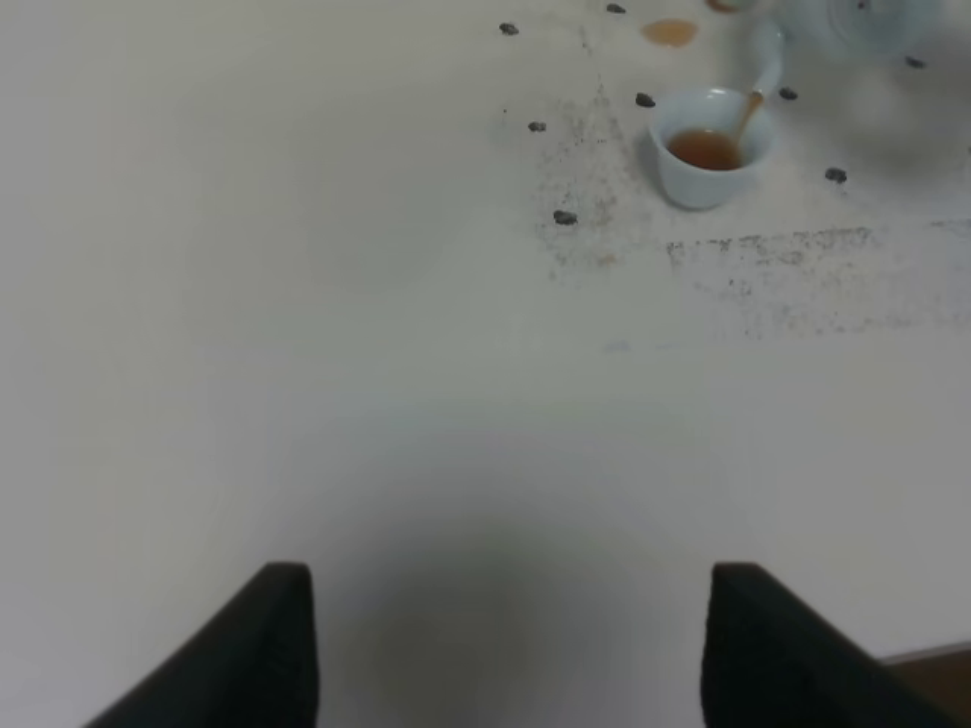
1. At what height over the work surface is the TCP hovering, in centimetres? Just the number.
20.7
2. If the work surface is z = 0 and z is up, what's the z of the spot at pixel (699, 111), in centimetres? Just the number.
3.3
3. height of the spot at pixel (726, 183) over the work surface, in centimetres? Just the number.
2.9
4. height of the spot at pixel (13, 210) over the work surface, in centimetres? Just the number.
0.0
